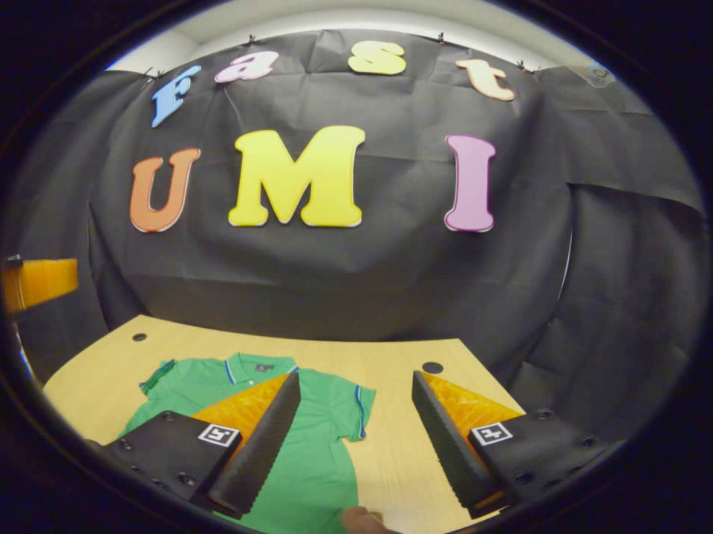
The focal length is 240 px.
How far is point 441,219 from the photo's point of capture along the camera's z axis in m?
0.594

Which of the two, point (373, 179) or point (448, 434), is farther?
point (373, 179)

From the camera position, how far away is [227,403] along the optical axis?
8.8cm

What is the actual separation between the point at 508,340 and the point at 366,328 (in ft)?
1.675

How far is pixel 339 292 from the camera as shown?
0.622 meters

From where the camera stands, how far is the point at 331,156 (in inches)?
22.28

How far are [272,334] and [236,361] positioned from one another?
0.590 feet

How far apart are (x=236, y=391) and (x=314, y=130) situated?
2.491 ft

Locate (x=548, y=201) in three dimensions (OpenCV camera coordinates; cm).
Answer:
(64.9, -25.8, 58.0)

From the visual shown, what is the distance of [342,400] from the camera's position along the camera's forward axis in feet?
1.337

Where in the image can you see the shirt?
(316, 460)

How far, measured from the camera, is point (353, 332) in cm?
66.9

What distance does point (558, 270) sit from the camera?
609 millimetres

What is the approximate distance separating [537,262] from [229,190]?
97.2cm

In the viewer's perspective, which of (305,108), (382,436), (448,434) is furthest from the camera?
(305,108)

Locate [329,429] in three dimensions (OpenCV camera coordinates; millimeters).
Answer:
(-45, 311, 311)

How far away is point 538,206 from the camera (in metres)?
0.585

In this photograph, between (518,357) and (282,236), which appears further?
(518,357)
